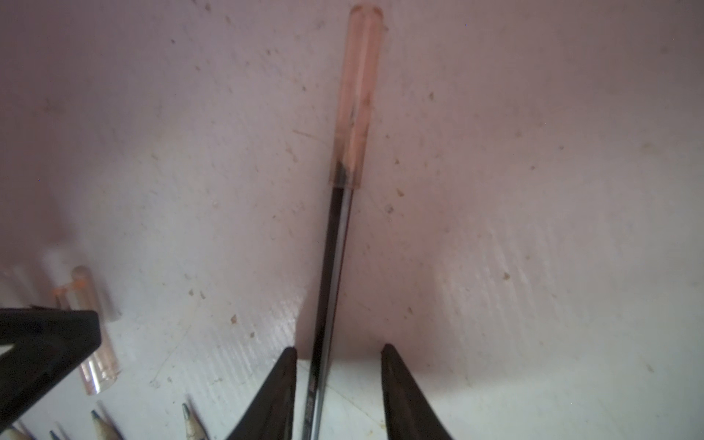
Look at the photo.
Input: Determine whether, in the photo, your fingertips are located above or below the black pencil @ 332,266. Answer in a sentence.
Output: The fingertips appear below the black pencil @ 332,266 in the photo.
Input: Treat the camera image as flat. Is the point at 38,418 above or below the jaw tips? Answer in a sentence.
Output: In the camera image, the point at 38,418 is below the jaw tips.
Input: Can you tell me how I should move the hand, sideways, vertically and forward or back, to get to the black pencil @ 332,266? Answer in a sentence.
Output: The black pencil @ 332,266 is 0 cm left, 3 cm up and 1 cm forward.
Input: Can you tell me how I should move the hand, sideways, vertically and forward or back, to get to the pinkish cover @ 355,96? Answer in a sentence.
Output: The pinkish cover @ 355,96 is 0 cm right, 9 cm up and 2 cm forward.
